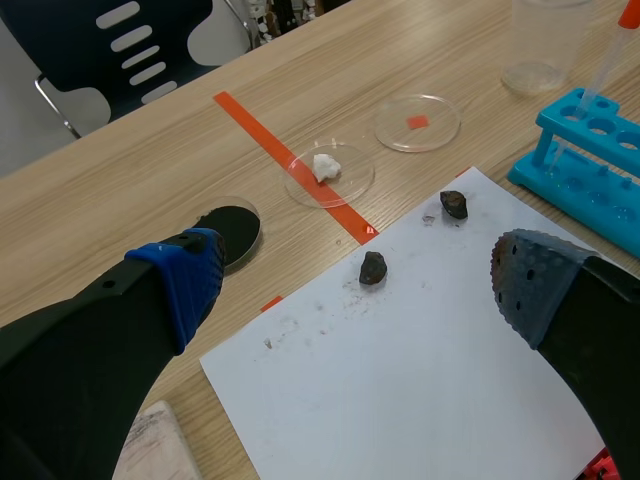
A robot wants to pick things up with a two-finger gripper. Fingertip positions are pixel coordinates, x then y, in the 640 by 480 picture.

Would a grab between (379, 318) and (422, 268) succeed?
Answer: No

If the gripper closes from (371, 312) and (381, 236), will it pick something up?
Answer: Yes

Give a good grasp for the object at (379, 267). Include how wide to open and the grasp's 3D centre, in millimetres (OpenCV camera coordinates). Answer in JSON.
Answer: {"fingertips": [[350, 267], [400, 277]], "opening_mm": 41, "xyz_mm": [41, 20, 318]}

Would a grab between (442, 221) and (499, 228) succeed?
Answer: No

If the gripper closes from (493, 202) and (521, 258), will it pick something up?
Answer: No

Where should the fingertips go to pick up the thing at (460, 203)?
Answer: [[426, 205], [480, 212]]

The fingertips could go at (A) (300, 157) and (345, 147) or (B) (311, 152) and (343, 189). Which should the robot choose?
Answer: B

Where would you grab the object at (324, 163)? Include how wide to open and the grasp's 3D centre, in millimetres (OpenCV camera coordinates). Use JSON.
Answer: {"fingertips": [[303, 176], [350, 166]], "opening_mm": 48, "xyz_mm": [3, -76, 395]}

